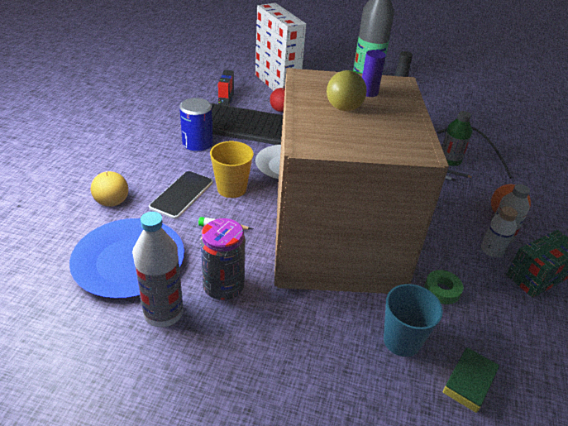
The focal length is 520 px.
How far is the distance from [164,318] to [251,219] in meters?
0.31

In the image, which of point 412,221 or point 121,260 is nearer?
point 412,221

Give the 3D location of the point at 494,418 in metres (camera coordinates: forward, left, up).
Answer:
(0.791, -0.318, -0.312)

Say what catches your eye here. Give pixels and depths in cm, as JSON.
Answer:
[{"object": "cylinder", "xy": [373, 71], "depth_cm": 89.7}, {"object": "phone", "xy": [181, 194], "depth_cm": 113.0}, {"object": "bottle", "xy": [499, 232], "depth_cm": 101.7}]

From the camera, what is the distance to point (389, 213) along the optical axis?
0.84 metres

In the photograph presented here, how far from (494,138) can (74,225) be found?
1.08 metres

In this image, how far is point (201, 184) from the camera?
3.806ft

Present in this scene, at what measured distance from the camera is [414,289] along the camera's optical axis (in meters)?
0.86

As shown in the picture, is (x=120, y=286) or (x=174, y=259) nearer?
(x=174, y=259)

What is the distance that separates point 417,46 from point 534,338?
1.24m

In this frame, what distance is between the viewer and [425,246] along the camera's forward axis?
1067 millimetres

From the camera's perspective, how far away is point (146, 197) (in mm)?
1129

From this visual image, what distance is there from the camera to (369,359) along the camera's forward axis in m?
0.86

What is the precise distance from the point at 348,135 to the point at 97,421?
0.56 meters

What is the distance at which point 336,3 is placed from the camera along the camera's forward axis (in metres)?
2.12

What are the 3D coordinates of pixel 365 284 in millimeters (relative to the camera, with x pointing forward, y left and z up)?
(950, -149, -129)

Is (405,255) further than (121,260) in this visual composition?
No

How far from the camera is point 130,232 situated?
103.3 centimetres
